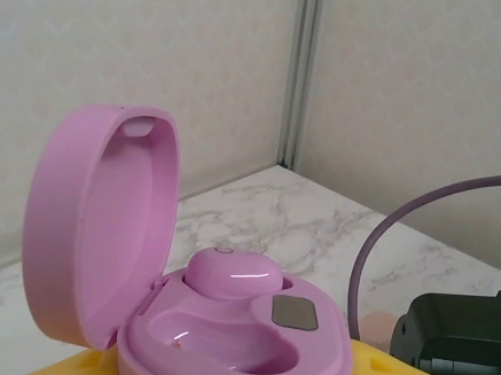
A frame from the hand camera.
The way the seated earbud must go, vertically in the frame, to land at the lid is up.
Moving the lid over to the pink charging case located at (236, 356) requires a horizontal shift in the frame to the right.
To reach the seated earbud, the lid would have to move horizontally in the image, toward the right.
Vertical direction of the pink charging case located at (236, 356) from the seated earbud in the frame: down
